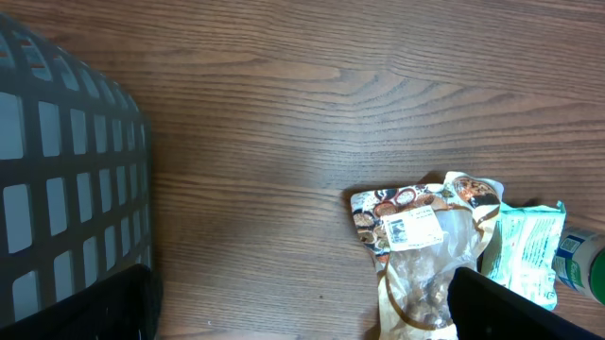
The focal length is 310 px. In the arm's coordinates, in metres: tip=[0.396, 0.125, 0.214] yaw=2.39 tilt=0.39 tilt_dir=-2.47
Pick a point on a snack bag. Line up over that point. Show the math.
Snack bag: at (425, 223)
Spot straight below the gripper: (289, 189)
Offset right in the image: about 0.128 m
Offset up in the image: about -0.027 m
Image right, in the arm's axes = (cos(yaw), sin(yaw)) = (cos(2.39), sin(2.39)) = (-0.731, 0.683)
Image up, in the arm's axes = (-sin(yaw), cos(yaw)) = (-0.683, -0.731)
Move = offset right * image right + offset up * image up = 0.128 * (-0.731, 0.683) + (-0.027) * (-0.683, -0.731) = (-0.075, 0.107) m
Target = tip + move = (0.396, 0.125) + (-0.075, 0.107) = (0.321, 0.232) m
Length of the move = sqrt((-0.075)^2 + 0.107^2) = 0.131 m
Lined up before moving (within 0.02 m)? 0.131 >= 0.02, so no
